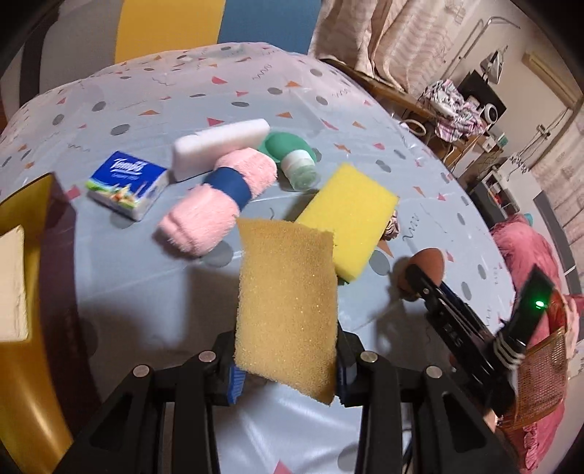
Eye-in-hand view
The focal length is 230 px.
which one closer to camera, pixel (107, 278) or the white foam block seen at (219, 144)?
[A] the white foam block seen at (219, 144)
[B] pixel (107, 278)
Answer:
B
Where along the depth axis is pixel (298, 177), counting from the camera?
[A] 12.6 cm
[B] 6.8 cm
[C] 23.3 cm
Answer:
C
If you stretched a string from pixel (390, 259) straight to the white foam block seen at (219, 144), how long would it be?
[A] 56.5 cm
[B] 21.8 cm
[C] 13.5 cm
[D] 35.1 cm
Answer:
B
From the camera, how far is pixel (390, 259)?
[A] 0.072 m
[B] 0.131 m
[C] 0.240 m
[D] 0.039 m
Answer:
C
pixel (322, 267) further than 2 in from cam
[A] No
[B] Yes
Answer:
B
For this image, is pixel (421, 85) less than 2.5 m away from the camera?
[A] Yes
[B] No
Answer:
A
